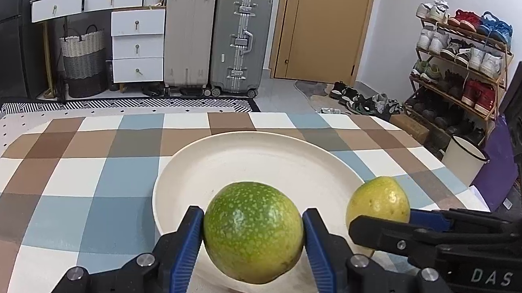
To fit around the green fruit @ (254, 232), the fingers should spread 0.044 m.
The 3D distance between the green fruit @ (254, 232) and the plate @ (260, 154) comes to 0.224 m.
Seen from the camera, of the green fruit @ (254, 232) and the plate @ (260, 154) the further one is the plate.
